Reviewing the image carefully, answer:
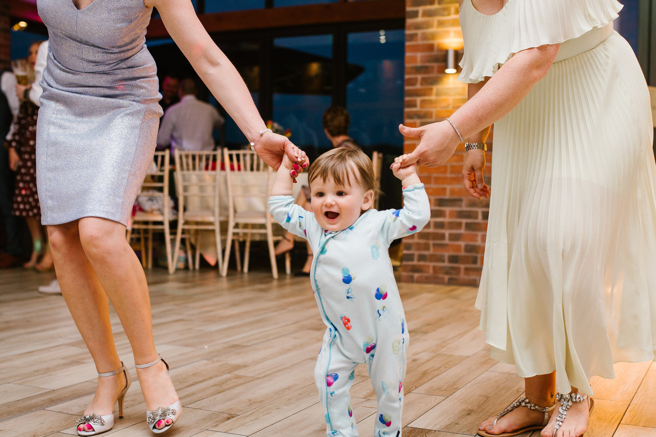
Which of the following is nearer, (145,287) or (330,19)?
(145,287)

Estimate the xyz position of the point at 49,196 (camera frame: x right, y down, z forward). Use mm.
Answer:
(-689, -53, 1649)

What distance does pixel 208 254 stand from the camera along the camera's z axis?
5613mm

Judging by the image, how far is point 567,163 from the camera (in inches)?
60.6

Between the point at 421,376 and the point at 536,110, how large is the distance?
1.06m

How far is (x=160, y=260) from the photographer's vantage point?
5.79m

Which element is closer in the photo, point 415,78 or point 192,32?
point 192,32

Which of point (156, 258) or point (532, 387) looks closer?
point (532, 387)

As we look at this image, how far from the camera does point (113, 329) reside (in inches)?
123

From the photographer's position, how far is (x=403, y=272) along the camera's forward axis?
4822 mm

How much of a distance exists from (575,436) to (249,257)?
4.94m

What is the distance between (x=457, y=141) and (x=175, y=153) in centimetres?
418

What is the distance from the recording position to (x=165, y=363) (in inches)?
68.5

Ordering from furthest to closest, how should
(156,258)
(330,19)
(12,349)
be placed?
1. (330,19)
2. (156,258)
3. (12,349)

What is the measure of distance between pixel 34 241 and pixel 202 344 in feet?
10.2

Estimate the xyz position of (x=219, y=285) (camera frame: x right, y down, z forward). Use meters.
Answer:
(-0.76, 0.47, 4.59)

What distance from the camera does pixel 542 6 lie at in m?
1.42

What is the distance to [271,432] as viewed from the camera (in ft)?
5.55

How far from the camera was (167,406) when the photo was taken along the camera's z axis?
1.67m

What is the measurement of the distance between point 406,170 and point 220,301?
106 inches

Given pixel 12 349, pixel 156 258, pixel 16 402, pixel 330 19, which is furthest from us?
pixel 330 19

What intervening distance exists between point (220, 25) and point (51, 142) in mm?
7042

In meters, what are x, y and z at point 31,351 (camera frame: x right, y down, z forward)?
(-1.18, 0.53, 2.64)
